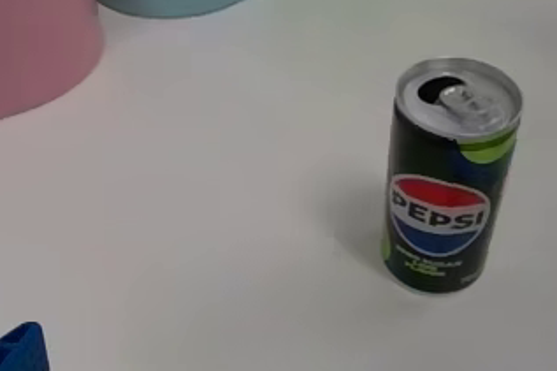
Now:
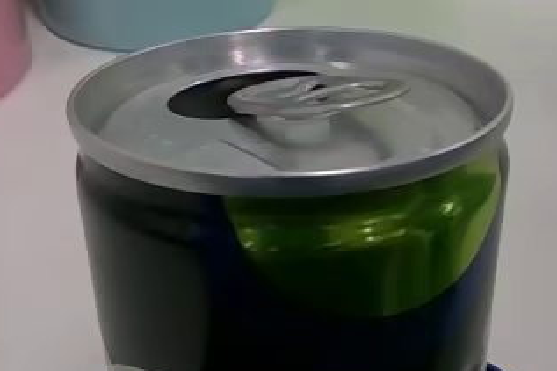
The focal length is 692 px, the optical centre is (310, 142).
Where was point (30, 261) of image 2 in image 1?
[174, 173]
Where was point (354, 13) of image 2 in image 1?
out of view
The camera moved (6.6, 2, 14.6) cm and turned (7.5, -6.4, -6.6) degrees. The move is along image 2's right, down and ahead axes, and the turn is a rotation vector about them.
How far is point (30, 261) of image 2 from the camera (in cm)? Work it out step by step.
Same point in image 1: (174, 173)
Lens distortion: small
Corrected for the turn = (174, 173) rotated by (-7.5, 6.4, 6.6) degrees = (244, 252)
Parallax in x = 244 − 30 = 214 px
Pixels from centre = 244 − 310 = -66 px
Depth = (focal length × move right − pixels from centre × move ahead) / parallax = (692 × 6.6 − (-66) × 14.6) / 214 = (4567.2 − (-963.6)) / 214 = 5530.8 / 214 = 25.8 cm
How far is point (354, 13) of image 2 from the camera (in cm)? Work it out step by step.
Same point in image 1: out of view, so can't triangulate
Depth by eye ≈ 44.1 cm
